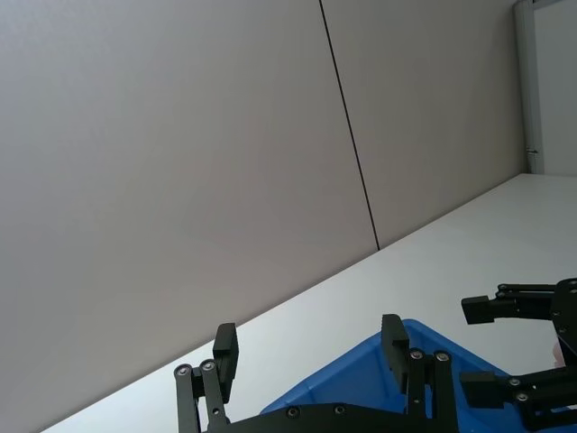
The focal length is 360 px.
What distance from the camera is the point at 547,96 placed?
2.309ft

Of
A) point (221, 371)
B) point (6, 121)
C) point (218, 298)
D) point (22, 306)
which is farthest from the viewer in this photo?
point (218, 298)

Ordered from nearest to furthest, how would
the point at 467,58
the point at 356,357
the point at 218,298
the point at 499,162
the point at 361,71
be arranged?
the point at 356,357 < the point at 218,298 < the point at 361,71 < the point at 467,58 < the point at 499,162

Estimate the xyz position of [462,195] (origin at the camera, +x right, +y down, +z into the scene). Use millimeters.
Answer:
(361, -33, 739)

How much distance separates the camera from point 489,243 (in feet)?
1.888

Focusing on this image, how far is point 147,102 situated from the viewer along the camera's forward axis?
451mm

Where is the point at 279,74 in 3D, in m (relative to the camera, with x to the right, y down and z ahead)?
(-0.015, -0.202, 0.524)

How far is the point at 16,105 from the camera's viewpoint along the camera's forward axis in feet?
1.286

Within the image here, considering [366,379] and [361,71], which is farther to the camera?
[361,71]

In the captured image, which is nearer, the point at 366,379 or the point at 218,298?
the point at 366,379

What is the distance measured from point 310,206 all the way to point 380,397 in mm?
309

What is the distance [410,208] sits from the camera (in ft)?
2.225

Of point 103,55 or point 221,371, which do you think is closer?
point 221,371

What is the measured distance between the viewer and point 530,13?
0.677 metres

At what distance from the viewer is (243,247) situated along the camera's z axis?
1.761ft

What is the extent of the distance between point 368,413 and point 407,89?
0.607 meters

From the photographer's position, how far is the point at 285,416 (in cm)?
12.7

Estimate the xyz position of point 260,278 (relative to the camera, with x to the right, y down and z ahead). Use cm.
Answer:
(-4.7, 10.5, 55.7)

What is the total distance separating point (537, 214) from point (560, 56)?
0.307m

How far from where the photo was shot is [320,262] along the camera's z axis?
23.77 inches

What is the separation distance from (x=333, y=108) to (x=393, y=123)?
0.128 m

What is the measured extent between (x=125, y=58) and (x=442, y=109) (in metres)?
0.547

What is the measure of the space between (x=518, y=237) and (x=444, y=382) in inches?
20.53
